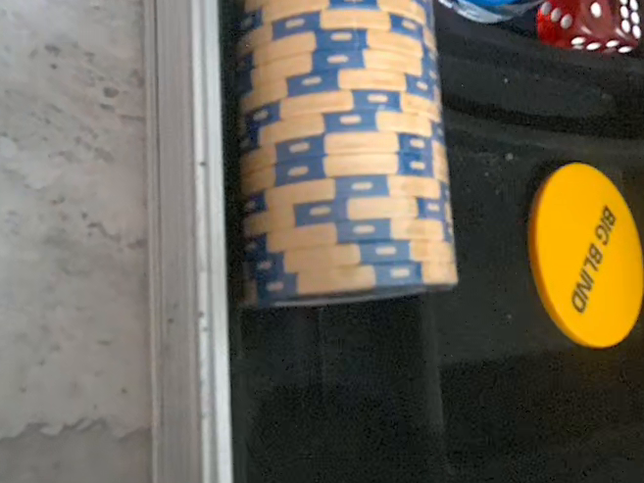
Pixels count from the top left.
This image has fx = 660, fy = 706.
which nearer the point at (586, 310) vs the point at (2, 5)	The point at (2, 5).
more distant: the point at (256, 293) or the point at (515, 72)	The point at (515, 72).
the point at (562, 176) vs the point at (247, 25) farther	The point at (562, 176).
